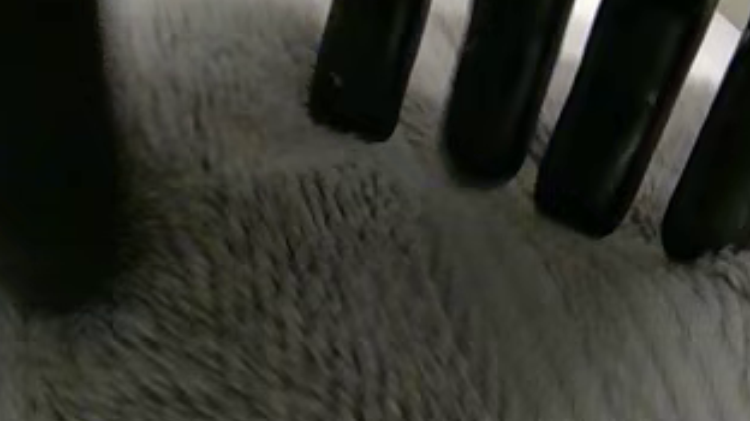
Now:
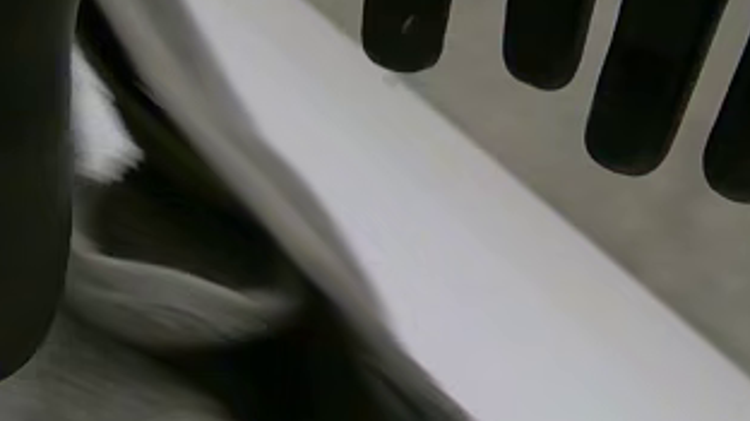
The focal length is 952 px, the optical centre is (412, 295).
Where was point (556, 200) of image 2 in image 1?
out of view
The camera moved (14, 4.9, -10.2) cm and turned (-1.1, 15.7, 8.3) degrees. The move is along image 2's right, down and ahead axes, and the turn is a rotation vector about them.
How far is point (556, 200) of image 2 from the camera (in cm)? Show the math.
Same point in image 1: out of view, so can't triangulate
Depth ~ 76.4 cm
